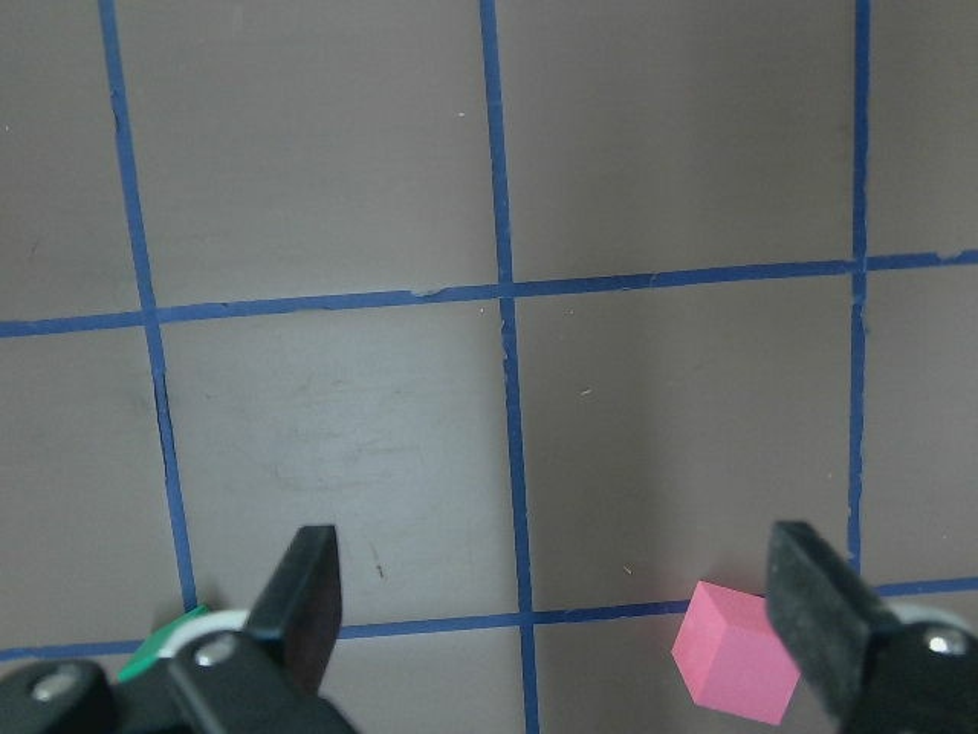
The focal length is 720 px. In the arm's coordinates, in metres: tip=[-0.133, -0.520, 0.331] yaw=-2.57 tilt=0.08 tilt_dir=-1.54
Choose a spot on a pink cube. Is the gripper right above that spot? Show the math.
Pink cube: pixel (737, 672)
Where the gripper would land: (510, 355)
Offset right in the image ≈ 0.140 m
Offset up in the image ≈ -0.200 m
Image right, in the arm's axes = (cos(yaw), sin(yaw)) = (cos(-2.57), sin(-2.57)) = (-0.841, -0.541)
Image up, in the arm's axes = (-sin(yaw), cos(yaw)) = (0.541, -0.841)
Move = offset right × image right + offset up × image up = 0.140 × (-0.841, -0.541) + (-0.200) × (0.541, -0.841) = (-0.226, 0.092) m
Goal = tip + move = (-0.133, -0.520) + (-0.226, 0.092) = (-0.359, -0.428) m
Length of the move = √((-0.226)² + 0.092²) = 0.244 m
Lined up (within 0.02 m)? 0.244 ≥ 0.02, so no
